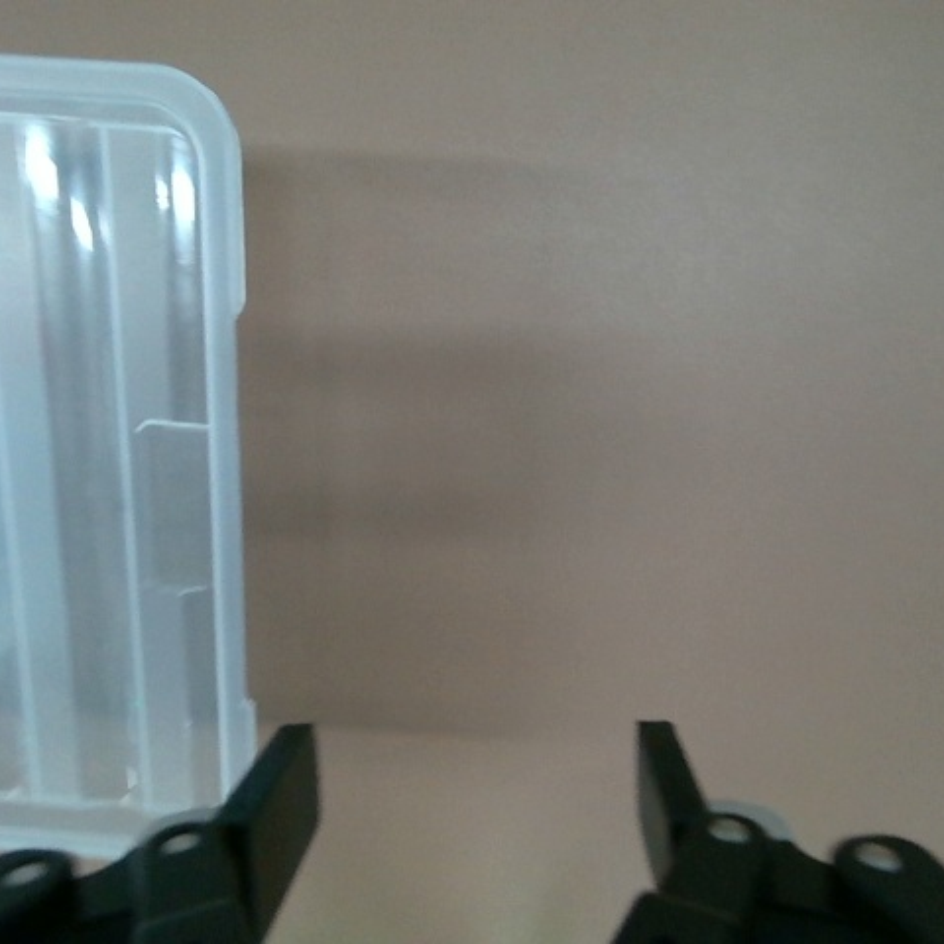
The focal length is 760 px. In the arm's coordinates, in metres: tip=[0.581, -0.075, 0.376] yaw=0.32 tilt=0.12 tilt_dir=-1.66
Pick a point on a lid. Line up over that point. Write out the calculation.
Lid: pixel (73, 707)
Where the gripper would land: (530, 438)
Offset right in the image ≈ -0.237 m
Offset up in the image ≈ -0.111 m
Image right, in the arm's axes = (cos(yaw), sin(yaw)) = (cos(0.32), sin(0.32)) = (0.949, 0.315)
Image up, in the arm's axes = (-sin(yaw), cos(yaw)) = (-0.315, 0.949)
Move = offset right × image right + offset up × image up = -0.237 × (0.949, 0.315) + (-0.111) × (-0.315, 0.949) = (-0.190, -0.180) m
Target = tip + move = (0.581, -0.075) + (-0.190, -0.180) = (0.391, -0.255) m
Distance to move = √((-0.190)² + (-0.180)²) = 0.262 m
Lined up before moving (within 0.02 m)? 0.262 ≥ 0.02, so no
